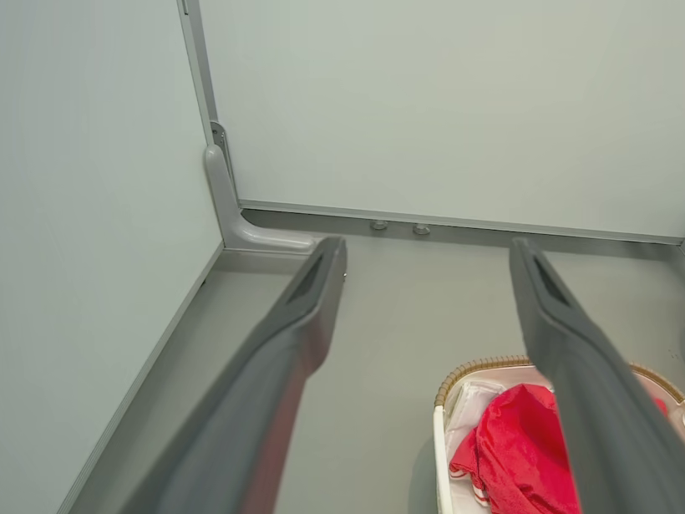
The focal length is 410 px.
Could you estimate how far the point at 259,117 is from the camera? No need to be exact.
77 cm.
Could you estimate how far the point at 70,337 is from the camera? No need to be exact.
43 cm.
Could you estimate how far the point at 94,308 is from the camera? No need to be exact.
47 cm.
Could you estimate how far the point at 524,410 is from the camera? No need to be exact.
46 cm.
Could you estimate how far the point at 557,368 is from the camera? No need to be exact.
8 cm.
